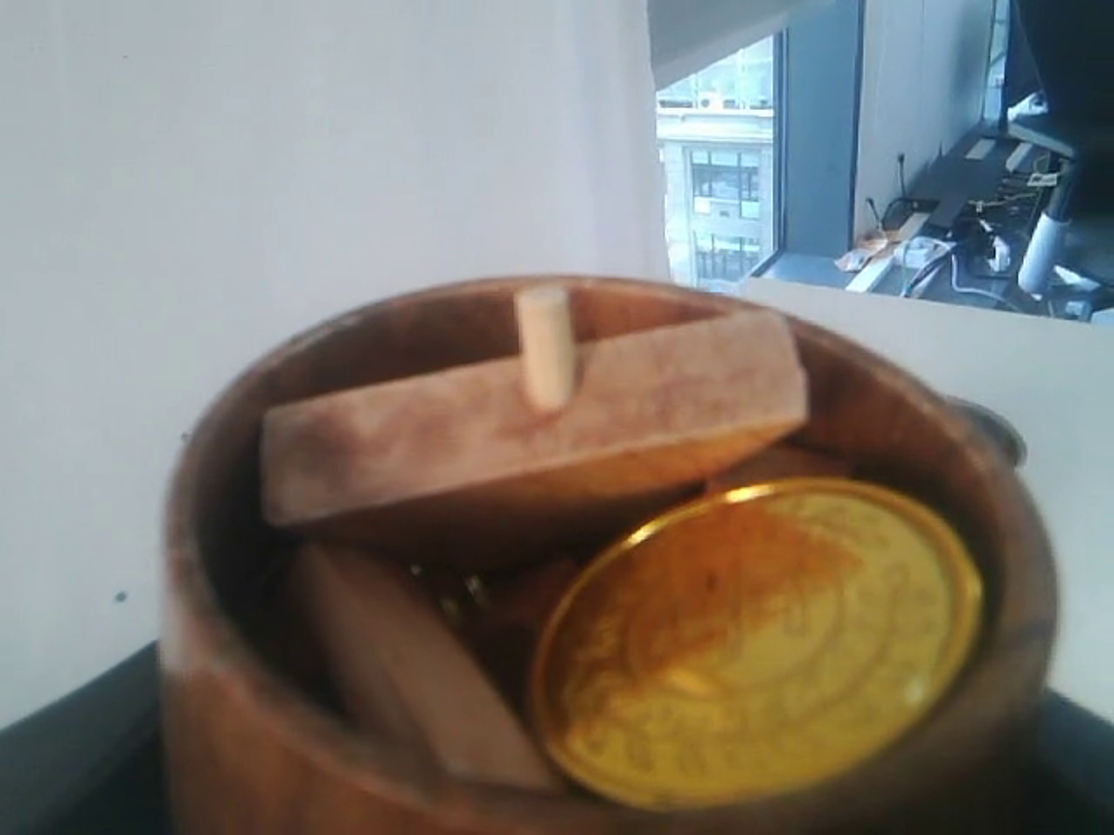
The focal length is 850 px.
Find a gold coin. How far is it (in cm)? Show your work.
Position in the image: (758, 646)
Opposite edges: (531, 710), (980, 575)
Size in pixels = √((980 − 531)² + (710 − 575)²) = 469 px
Actual size ≈ 4.2 cm
Distance from the camera = focal length × actual size ÷ size in pixels = 850 × 4.2 ÷ 469 = 7.6 cm
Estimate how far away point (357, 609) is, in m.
0.081
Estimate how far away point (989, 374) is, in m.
0.698
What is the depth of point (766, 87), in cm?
230.7
